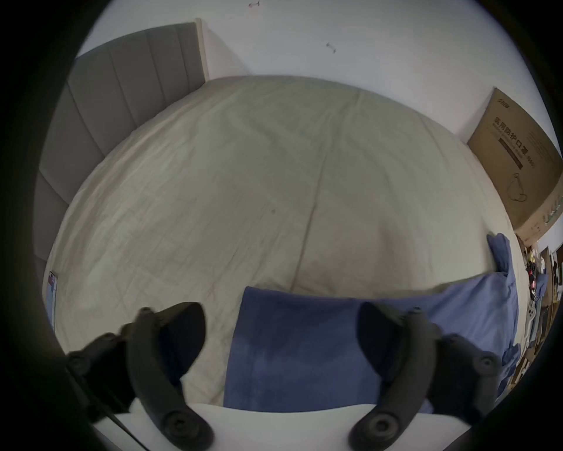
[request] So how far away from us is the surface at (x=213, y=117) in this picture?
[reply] ~288 mm
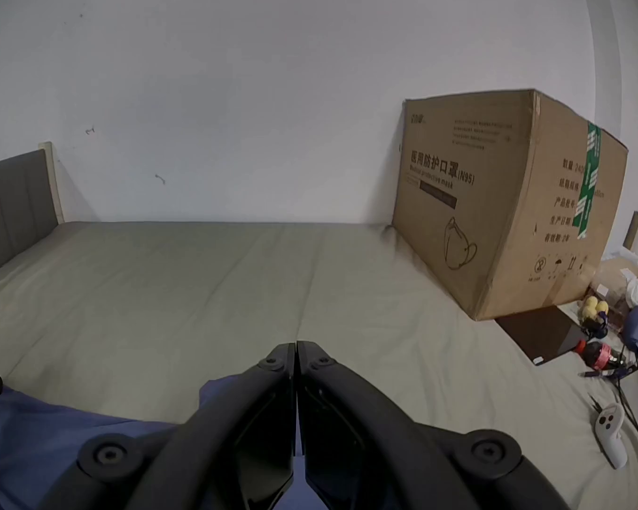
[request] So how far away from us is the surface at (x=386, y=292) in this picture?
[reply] ~628 mm
